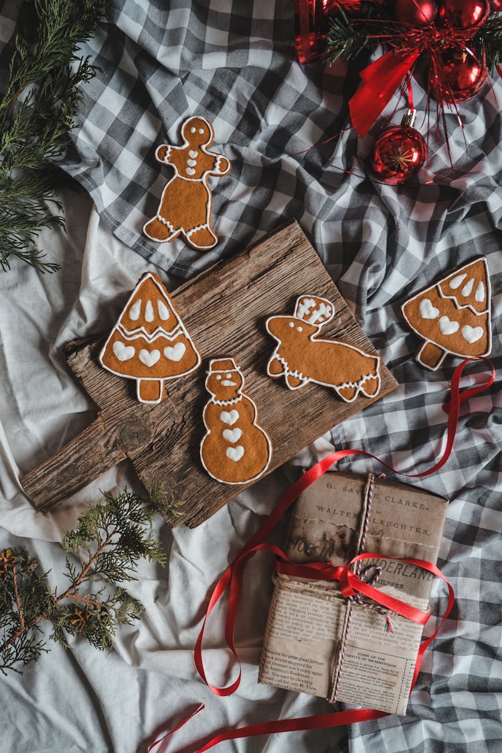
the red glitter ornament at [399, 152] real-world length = 2.8 inches
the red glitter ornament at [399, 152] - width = 1.9 inches
